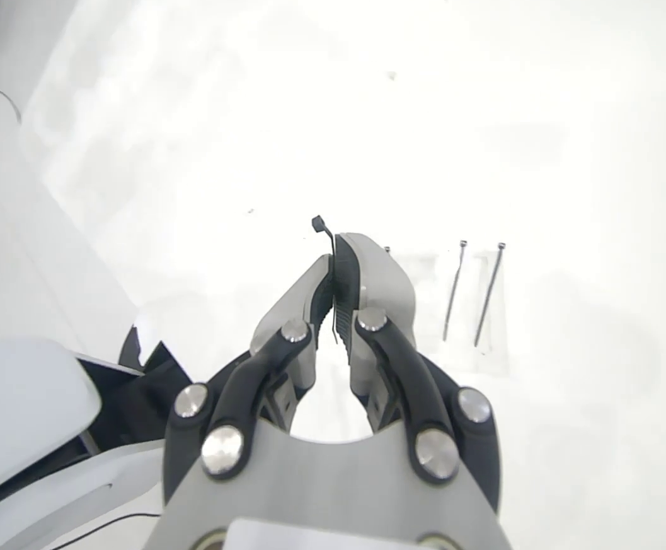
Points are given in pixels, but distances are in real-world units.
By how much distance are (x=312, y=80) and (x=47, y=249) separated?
2006 mm

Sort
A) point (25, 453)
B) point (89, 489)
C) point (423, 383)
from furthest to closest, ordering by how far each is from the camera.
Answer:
point (89, 489) → point (25, 453) → point (423, 383)

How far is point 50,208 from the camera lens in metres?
1.502

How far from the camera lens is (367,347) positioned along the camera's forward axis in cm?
8.8

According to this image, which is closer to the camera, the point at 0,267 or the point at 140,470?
the point at 140,470

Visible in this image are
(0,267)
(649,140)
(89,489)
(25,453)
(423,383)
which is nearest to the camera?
(423,383)

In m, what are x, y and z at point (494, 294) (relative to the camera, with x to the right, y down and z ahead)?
(0.143, 0.016, 0.250)

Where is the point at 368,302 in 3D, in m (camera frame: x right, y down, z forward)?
(0.013, 0.009, 0.101)

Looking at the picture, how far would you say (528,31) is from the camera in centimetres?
23.2

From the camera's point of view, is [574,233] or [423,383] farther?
[574,233]

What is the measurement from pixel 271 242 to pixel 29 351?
1.077ft

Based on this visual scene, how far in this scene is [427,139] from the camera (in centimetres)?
26.1

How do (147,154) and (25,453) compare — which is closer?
(25,453)

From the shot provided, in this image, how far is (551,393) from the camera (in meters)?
0.241

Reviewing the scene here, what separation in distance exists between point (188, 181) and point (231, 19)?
0.208 m

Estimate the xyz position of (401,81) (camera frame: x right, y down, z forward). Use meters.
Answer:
(0.069, -0.196, 0.267)

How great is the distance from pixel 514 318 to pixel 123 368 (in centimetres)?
73.1

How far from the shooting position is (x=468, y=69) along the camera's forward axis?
0.248m

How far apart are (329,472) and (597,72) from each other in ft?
1.115

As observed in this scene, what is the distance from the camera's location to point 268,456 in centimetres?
6.1

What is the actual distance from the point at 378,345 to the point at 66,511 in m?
0.483

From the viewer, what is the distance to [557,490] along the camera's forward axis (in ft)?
0.799

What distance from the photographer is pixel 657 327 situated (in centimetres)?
21.6
